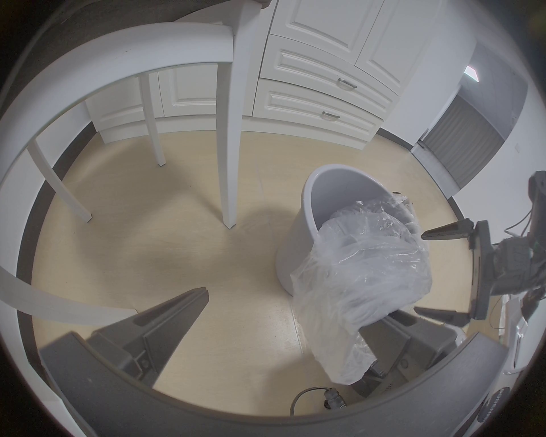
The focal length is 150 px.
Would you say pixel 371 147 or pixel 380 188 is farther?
pixel 371 147

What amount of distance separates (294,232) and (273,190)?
312 millimetres

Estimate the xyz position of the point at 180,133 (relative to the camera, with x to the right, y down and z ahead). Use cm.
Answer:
(-43.5, -40.2, 56.3)

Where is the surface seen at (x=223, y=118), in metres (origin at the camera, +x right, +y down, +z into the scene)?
(-0.061, -0.125, 0.155)

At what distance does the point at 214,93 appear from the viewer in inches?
18.29

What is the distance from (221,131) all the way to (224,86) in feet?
0.19

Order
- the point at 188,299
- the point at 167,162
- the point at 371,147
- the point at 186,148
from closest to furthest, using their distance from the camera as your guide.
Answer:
the point at 188,299 < the point at 167,162 < the point at 186,148 < the point at 371,147

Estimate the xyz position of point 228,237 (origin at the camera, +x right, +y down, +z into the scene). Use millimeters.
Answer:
(-115, 48, 373)

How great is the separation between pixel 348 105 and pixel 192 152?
0.78 meters

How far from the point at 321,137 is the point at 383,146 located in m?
0.91

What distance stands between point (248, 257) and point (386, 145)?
178.1cm

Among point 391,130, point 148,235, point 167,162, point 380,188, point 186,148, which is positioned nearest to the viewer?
point 380,188

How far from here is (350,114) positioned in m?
0.64

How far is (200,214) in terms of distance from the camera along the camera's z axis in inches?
15.23

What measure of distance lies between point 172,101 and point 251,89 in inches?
13.20

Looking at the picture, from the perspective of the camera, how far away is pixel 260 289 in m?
0.32

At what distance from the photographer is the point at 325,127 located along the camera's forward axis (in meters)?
0.71

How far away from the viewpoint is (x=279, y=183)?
1.702 ft

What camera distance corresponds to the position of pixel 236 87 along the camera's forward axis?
0.13m

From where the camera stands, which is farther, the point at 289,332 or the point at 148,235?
the point at 148,235

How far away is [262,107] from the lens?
1.865ft

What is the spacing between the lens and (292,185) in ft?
1.73

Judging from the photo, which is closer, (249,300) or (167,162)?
(249,300)
